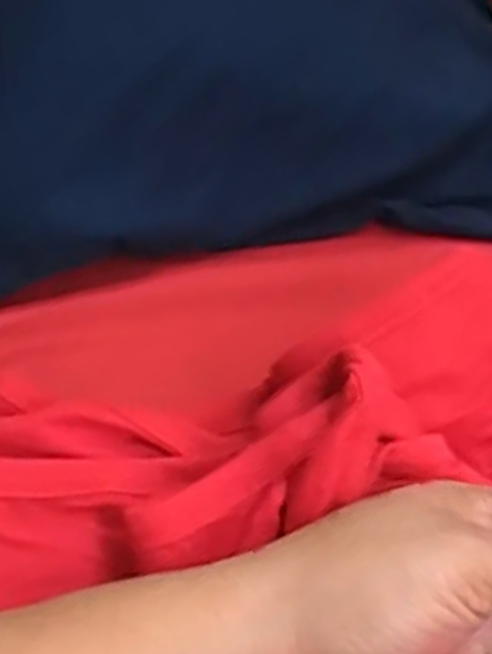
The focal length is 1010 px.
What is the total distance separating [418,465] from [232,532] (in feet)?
0.230

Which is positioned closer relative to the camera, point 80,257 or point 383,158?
point 80,257

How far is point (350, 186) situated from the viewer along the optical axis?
20.71 inches

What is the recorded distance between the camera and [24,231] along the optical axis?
467 millimetres

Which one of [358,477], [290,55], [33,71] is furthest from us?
[290,55]

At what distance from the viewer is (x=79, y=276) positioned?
0.481 meters

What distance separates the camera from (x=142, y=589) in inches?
12.37

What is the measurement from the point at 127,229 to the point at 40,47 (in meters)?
0.093

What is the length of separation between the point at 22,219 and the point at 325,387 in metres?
0.177

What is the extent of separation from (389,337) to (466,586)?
10.7 cm

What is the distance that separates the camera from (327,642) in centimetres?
30.0

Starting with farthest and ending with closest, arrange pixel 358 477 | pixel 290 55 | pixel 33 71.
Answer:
pixel 290 55 > pixel 33 71 > pixel 358 477

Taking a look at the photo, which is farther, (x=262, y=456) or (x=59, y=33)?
(x=59, y=33)

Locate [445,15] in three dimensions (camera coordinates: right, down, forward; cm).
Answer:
(10.7, -17.0, 57.2)

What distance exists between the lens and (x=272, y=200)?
51.4 cm

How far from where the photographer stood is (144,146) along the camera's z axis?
1.566 ft

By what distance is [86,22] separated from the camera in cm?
46.3

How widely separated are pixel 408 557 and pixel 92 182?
0.802ft

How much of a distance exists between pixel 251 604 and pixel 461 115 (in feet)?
1.061

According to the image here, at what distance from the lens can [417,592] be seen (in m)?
0.302

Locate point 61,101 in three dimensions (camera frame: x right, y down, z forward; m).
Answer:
(-0.085, -0.104, 0.461)

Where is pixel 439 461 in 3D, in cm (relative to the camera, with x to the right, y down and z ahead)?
(6.8, 4.8, 37.2)
